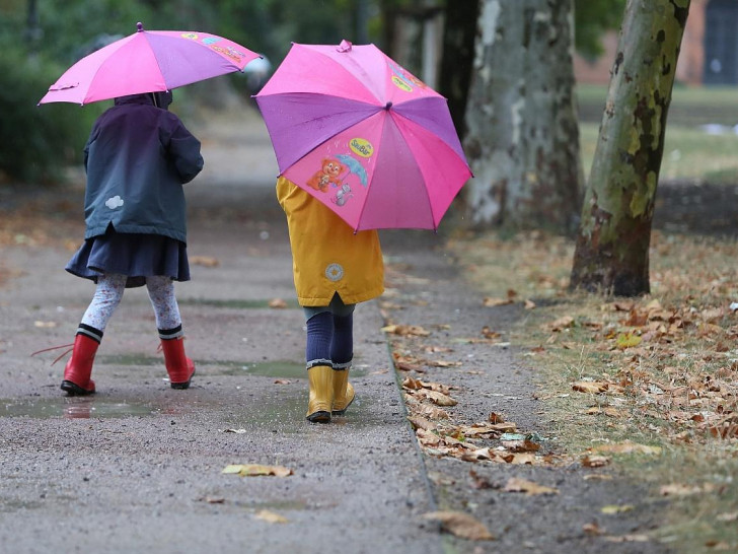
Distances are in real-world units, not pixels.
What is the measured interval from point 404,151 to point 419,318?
23.3ft

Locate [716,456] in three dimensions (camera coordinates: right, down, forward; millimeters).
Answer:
(1321, 681, 9469)

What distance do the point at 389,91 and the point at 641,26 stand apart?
21.6 feet

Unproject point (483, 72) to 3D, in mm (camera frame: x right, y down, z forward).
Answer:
(1293, -2315, 28219)

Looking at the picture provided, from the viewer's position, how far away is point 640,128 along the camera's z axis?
57.5 ft

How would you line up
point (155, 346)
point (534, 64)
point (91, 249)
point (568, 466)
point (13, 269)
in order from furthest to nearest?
point (534, 64) → point (13, 269) → point (155, 346) → point (91, 249) → point (568, 466)

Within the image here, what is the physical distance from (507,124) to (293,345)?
40.3 feet

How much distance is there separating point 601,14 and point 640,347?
5264 cm

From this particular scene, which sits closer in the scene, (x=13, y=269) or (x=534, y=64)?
(x=13, y=269)

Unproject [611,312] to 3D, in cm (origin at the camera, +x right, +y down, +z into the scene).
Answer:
(164, 24, 1678)

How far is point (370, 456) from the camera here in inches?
398

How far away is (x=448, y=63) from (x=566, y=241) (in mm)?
10414

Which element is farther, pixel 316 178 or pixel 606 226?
pixel 606 226

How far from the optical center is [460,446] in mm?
10437

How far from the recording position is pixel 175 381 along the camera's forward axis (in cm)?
1335

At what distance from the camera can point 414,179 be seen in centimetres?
1095

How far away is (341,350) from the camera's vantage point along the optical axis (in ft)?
38.6

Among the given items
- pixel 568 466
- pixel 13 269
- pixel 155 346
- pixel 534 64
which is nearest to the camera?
pixel 568 466

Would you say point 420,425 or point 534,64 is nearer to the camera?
point 420,425

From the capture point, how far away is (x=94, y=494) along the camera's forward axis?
918cm

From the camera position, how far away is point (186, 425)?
1153cm

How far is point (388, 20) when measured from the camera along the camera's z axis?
60500mm

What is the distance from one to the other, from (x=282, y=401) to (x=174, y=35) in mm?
1933
